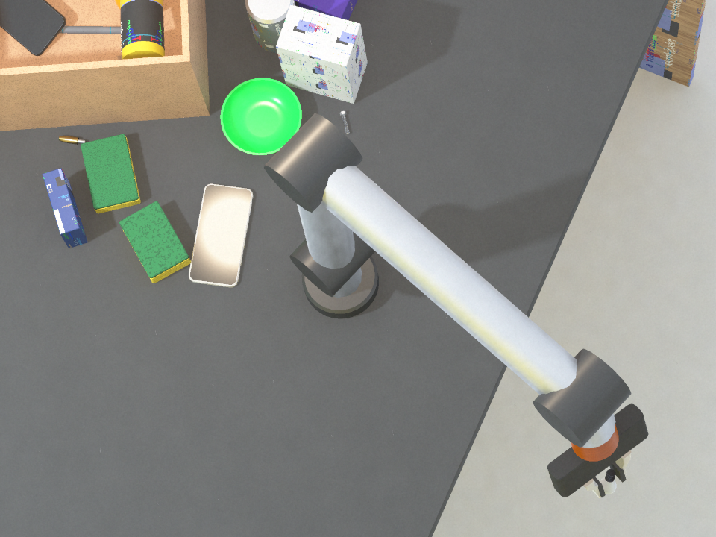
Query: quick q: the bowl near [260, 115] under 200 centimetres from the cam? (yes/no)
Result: no
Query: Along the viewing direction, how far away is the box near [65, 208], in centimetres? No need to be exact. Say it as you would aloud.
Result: three hundred sixty-two centimetres
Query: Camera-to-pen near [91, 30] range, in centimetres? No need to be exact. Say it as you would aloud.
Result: three hundred seventy-five centimetres
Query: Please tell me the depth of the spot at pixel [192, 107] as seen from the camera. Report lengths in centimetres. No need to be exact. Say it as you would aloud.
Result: three hundred sixty-nine centimetres
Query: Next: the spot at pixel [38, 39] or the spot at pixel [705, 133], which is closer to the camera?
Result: the spot at pixel [38, 39]
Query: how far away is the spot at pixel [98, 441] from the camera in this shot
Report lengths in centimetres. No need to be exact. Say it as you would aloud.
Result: three hundred sixty-one centimetres
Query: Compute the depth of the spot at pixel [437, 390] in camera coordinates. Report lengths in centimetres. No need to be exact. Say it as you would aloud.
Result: three hundred fifty-nine centimetres
